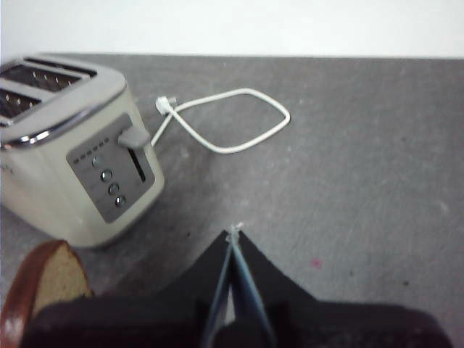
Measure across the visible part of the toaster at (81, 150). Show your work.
Actual size ≈ 21.4 cm
Edges: (81, 62), (81, 246)
Size in the image = 246 - 62 = 184 px
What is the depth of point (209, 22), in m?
0.752
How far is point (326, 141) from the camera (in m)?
0.511
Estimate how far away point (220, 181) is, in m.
0.475
